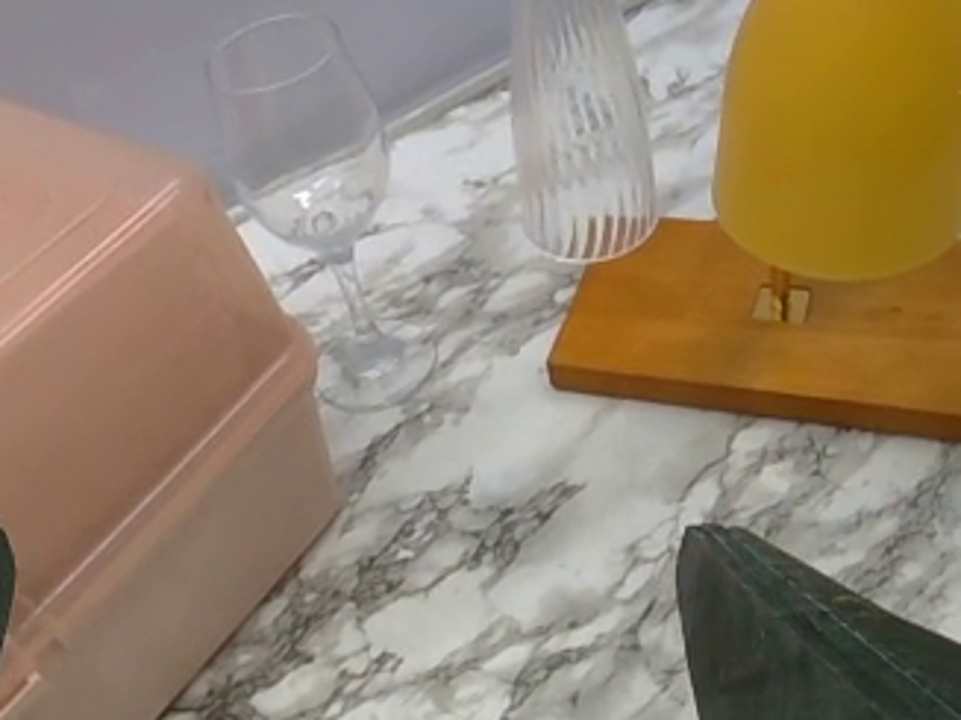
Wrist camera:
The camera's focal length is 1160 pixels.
jaw tip to the box at <1, 312> distance:
28.8 centimetres
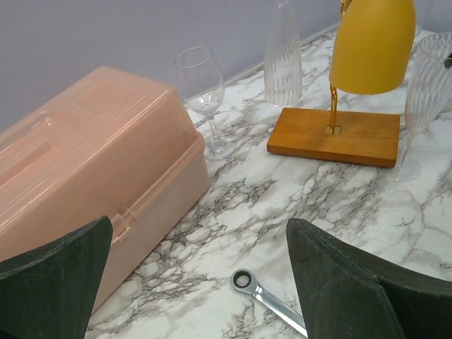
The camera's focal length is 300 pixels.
jaw tip to the box at <113, 148> distance:
25.4 centimetres
